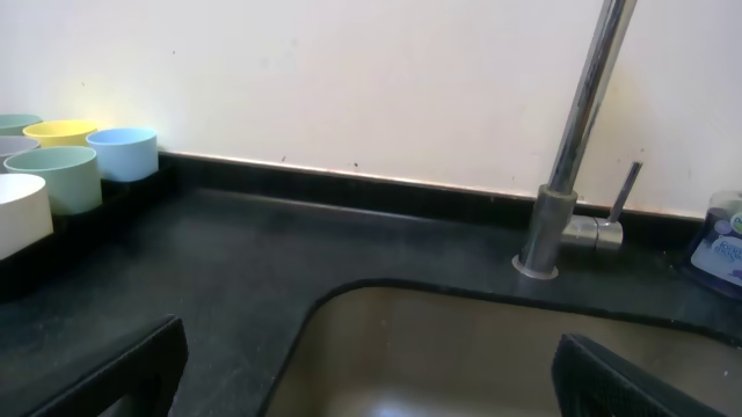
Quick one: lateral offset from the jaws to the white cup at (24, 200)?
11.4 inches left.
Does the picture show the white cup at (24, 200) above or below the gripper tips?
Above.
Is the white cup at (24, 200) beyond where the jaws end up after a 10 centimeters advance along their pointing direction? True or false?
True.
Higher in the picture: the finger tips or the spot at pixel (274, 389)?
The finger tips.
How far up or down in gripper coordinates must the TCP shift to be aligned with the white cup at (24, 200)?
2.5 inches down.
